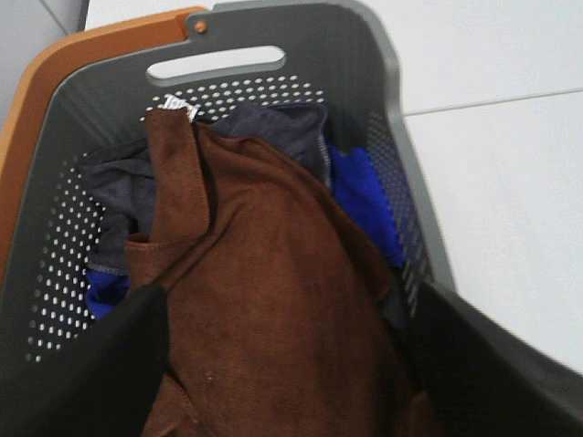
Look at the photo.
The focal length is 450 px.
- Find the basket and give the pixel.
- x=365, y=81
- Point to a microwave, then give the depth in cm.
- There isn't a microwave in this view.
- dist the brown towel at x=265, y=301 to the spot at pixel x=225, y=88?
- Approx. 19cm.
